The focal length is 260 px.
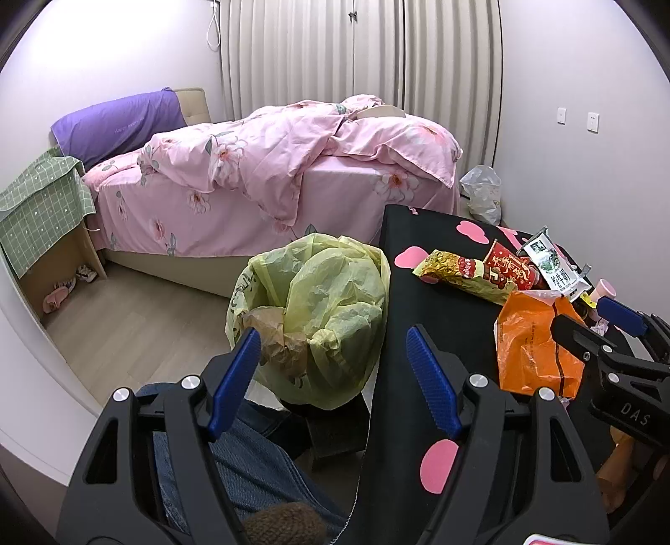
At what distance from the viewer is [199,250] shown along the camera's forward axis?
0.864m

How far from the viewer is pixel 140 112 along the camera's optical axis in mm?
1233

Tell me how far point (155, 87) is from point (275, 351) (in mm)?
2415

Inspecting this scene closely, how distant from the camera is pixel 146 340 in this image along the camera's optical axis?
2.732ft

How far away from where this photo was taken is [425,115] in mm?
1847

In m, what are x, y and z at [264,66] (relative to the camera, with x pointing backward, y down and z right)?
(-1.888, -1.965, -0.654)

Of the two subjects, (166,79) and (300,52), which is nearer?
(166,79)

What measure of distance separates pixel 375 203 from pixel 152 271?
112.3 centimetres

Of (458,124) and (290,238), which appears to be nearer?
(290,238)

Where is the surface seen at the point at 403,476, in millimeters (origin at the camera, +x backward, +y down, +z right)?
(-143, 158, 54)

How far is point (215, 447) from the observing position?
19.7 centimetres

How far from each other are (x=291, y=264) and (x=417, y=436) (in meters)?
0.312

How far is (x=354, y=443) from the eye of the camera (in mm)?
425

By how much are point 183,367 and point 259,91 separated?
249.3cm

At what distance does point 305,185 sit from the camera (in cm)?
63.0

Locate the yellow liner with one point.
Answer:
(318, 310)

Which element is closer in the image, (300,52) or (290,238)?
(290,238)

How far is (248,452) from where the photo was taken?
219 mm
